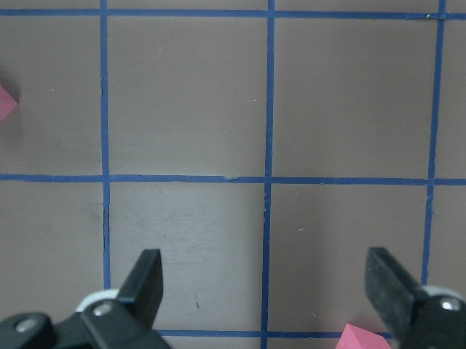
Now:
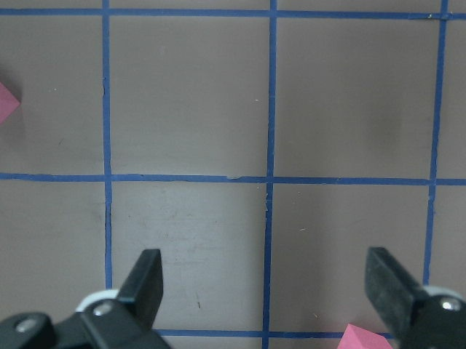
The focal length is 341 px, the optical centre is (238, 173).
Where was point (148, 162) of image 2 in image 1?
[147, 162]
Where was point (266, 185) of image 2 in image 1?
[265, 185]
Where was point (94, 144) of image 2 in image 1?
[92, 144]
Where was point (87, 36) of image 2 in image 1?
[84, 37]
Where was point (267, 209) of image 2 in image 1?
[265, 209]
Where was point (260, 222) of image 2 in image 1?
[258, 222]
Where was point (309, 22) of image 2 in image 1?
[307, 22]
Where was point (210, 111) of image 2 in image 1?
[208, 111]
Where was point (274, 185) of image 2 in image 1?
[273, 185]
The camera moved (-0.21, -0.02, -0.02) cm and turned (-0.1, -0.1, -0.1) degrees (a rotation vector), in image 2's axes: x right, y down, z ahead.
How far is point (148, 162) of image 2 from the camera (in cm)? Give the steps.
Match in image 1: (147, 162)
Lens distortion: small
Corrected for the turn = (147, 162) rotated by (0.1, 0.1, 0.1) degrees = (148, 161)
Shift in y = 161 - 162 = -1 px, too small to triangulate
Depth by eye ≈ 50.1 cm
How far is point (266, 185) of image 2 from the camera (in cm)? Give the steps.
Match in image 1: (265, 185)
Lens distortion: small
Corrected for the turn = (265, 185) rotated by (0.1, 0.1, 0.1) degrees = (266, 184)
Shift in y = 184 - 185 = -1 px, too small to triangulate
Depth by eye ≈ 50.3 cm
